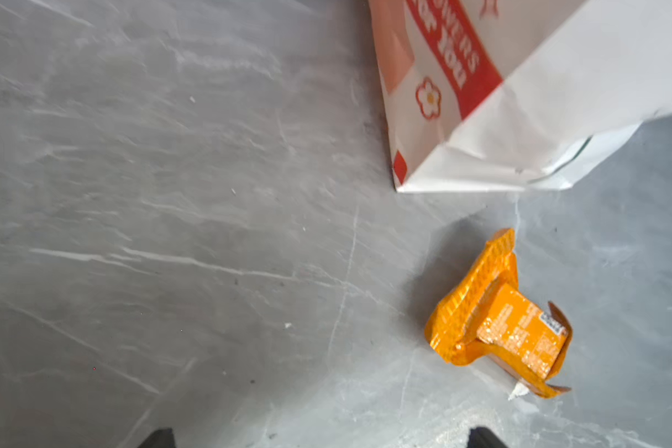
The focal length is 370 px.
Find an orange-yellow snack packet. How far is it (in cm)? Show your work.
Location: (484, 320)
Edge pixels: (461, 281), (563, 362)
Size in the image = sqrt((563 - 461)^2 + (362 - 281)^2) = 130 px
Real size: about 6.7 cm
Distance = focal length * real size / size in the image = 370 * 6.7 / 130 = 19.1 cm
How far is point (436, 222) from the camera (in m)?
0.21
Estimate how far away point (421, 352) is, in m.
0.19
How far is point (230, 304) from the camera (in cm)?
18.3
